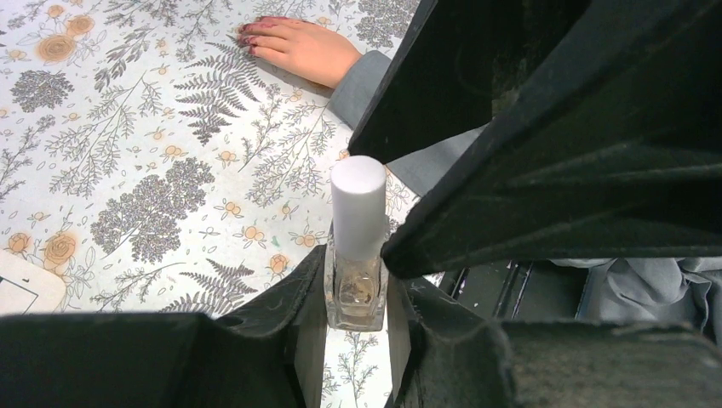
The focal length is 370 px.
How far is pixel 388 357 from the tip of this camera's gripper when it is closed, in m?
0.236

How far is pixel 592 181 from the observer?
0.232 feet

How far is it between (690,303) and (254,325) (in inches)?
16.71

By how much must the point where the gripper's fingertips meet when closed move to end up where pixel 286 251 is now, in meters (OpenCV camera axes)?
(-0.075, 0.025, 0.224)

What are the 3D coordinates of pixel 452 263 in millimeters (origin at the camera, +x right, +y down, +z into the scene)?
(22, 14, 90)

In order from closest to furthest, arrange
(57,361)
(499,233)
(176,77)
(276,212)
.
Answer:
1. (57,361)
2. (499,233)
3. (276,212)
4. (176,77)

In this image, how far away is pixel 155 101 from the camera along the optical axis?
0.417 meters

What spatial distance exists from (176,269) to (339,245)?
306 millimetres

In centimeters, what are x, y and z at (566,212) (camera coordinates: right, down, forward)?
(4.7, 0.1, 8.3)

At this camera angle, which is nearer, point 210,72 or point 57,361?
point 57,361

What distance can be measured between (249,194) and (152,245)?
106 millimetres

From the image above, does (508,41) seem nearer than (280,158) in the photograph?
Yes

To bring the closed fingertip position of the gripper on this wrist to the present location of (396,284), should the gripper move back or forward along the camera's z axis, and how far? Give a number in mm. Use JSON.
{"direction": "back", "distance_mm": 46}

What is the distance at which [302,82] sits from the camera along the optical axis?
0.443 meters

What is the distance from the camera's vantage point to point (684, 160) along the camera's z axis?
0.215 feet

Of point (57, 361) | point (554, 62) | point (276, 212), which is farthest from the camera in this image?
point (276, 212)

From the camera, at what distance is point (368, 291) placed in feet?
0.380

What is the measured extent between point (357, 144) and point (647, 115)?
7.9 cm

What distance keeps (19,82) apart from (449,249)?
0.541 meters

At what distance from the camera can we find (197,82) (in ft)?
1.411

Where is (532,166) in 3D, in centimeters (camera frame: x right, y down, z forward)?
(3.3, -0.8, 7.1)

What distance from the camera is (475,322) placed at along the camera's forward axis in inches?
2.84

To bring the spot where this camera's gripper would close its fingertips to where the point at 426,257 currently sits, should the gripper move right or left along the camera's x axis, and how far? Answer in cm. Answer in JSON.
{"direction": "right", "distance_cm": 1.7}

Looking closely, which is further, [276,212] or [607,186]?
[276,212]

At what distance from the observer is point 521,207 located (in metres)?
0.080

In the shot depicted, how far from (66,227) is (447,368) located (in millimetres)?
437

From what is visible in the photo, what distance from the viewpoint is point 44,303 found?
0.334m
